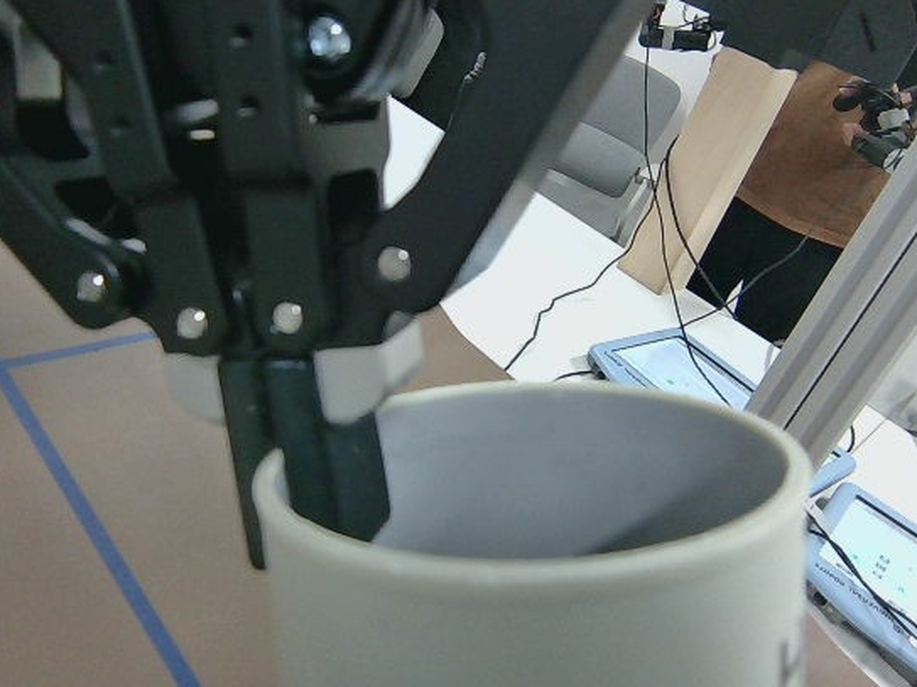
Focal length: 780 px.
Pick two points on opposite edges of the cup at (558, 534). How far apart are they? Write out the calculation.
Physical size ≈ 7.8 cm
Endpoints: (264, 534), (803, 534)
Size in pixels = 803 - 264 = 539 px
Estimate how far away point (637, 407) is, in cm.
16.5
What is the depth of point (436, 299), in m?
0.12
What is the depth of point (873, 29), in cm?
103.2
